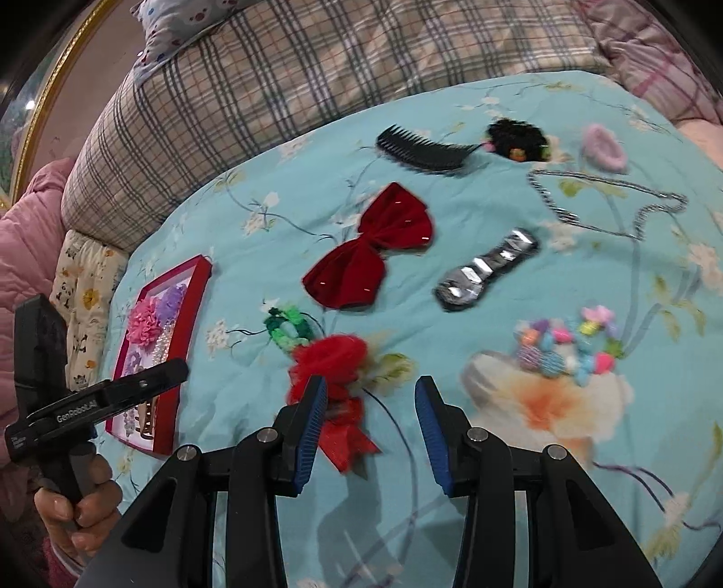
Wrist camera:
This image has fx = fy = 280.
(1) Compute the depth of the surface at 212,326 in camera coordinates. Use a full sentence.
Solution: The surface at 212,326 lies at roughly 31.1 cm from the camera.
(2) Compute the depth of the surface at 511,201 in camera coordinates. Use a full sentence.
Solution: The surface at 511,201 lies at roughly 19.5 cm from the camera.
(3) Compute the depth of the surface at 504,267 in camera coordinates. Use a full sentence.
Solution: The surface at 504,267 lies at roughly 17.2 cm from the camera.
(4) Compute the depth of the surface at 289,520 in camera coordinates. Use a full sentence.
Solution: The surface at 289,520 lies at roughly 13.9 cm from the camera.
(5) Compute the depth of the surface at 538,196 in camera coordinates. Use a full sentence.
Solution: The surface at 538,196 lies at roughly 18.7 cm from the camera.
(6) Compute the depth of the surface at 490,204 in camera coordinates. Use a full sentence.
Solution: The surface at 490,204 lies at roughly 20.3 cm from the camera.
